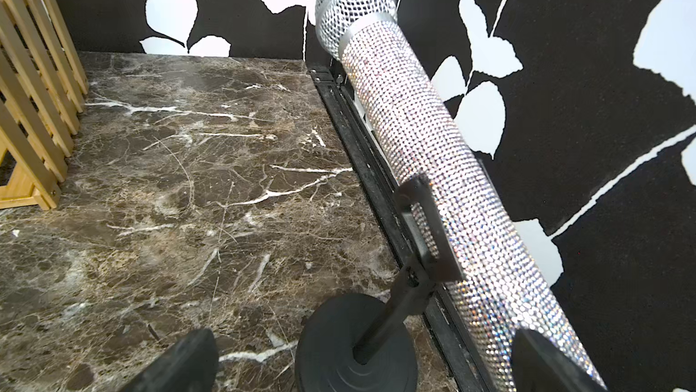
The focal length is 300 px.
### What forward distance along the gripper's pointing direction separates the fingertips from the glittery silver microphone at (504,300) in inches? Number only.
1.0

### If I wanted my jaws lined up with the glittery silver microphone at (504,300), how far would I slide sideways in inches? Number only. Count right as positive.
2.3

